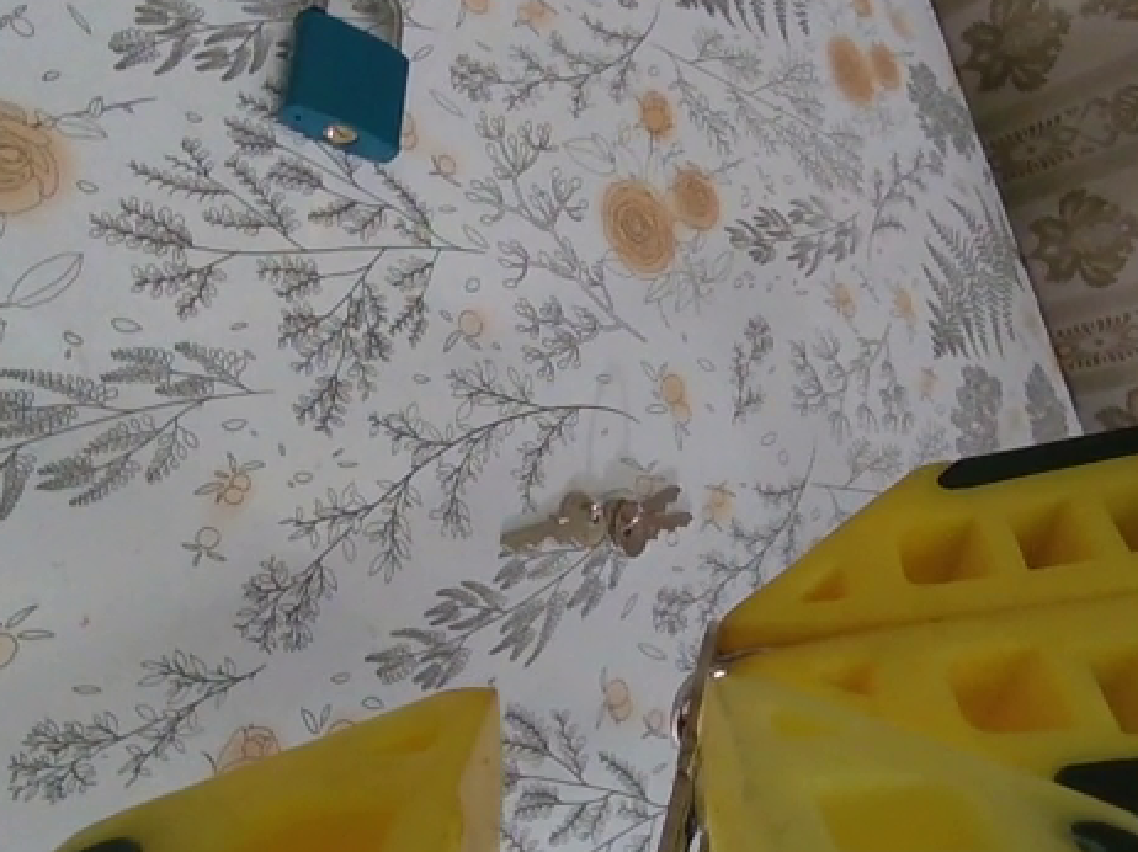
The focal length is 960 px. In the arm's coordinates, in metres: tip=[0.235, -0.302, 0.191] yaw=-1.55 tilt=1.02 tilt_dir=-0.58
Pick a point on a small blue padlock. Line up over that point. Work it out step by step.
Small blue padlock: at (346, 70)
Going straight down, the gripper lands at: (92, 720)
Gap right in the image ~ 0.040 m
Gap up in the image ~ 0.183 m
Image right, in the arm's axes = (cos(yaw), sin(yaw)) = (cos(-1.55), sin(-1.55)) = (0.021, -1.000)
Image up, in the arm's axes = (-sin(yaw), cos(yaw)) = (1.000, 0.021)
Move = gap right * image right + gap up * image up = 0.040 * (0.021, -1.000) + 0.183 * (1.000, 0.021) = (0.184, -0.036) m
Target = tip + move = (0.235, -0.302) + (0.184, -0.036) = (0.419, -0.338) m
Length of the move = sqrt(0.184**2 + (-0.036)**2) = 0.187 m
Lined up before moving (within 0.02 m)? 0.187 >= 0.02, so no
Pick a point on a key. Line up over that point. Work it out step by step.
Key: at (575, 523)
Going straight down, the gripper lands at: (92, 720)
Gap right in the image ~ 0.143 m
Gap up in the image ~ 0.061 m
Image right, in the arm's axes = (cos(yaw), sin(yaw)) = (cos(-1.55), sin(-1.55)) = (0.021, -1.000)
Image up, in the arm's axes = (-sin(yaw), cos(yaw)) = (1.000, 0.021)
Move = gap right * image right + gap up * image up = 0.143 * (0.021, -1.000) + 0.061 * (1.000, 0.021) = (0.064, -0.142) m
Target = tip + move = (0.235, -0.302) + (0.064, -0.142) = (0.299, -0.444) m
Length of the move = sqrt(0.064**2 + (-0.142)**2) = 0.156 m
Lined up before moving (within 0.02 m)? 0.156 >= 0.02, so no
